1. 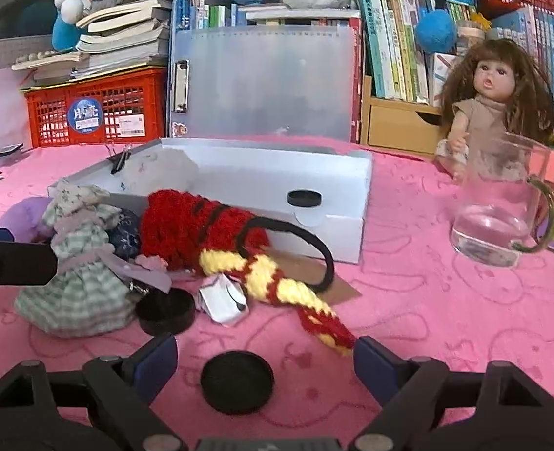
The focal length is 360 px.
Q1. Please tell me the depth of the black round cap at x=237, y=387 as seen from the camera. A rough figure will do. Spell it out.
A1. six inches

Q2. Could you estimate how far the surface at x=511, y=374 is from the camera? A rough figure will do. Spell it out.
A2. three inches

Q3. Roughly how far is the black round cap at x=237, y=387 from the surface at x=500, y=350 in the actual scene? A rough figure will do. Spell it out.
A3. six inches

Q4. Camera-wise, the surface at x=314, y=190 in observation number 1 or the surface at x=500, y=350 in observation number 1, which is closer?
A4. the surface at x=500, y=350 in observation number 1

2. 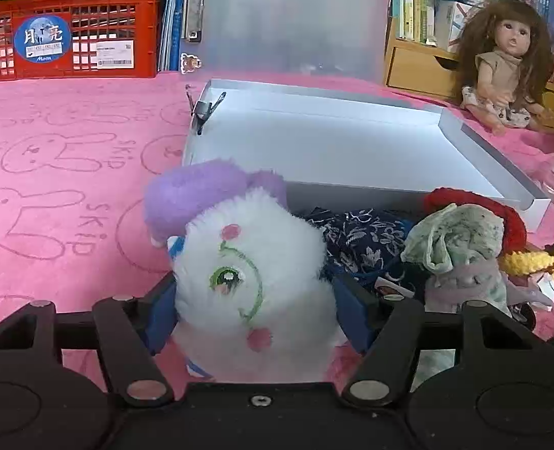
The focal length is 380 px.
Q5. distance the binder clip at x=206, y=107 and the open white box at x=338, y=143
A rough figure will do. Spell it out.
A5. five inches

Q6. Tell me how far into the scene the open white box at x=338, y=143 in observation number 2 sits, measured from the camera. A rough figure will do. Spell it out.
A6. fifteen inches

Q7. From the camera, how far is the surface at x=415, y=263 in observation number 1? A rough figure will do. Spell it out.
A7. ten inches

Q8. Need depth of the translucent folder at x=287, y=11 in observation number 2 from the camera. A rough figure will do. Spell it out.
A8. twenty inches

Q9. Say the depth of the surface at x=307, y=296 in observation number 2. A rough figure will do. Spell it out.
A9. five inches

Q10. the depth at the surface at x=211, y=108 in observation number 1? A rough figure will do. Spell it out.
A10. twenty-five inches

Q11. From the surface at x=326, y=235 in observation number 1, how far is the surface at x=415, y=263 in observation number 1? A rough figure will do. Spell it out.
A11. three inches

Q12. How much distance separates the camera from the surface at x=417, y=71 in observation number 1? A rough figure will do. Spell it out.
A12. twenty-four inches

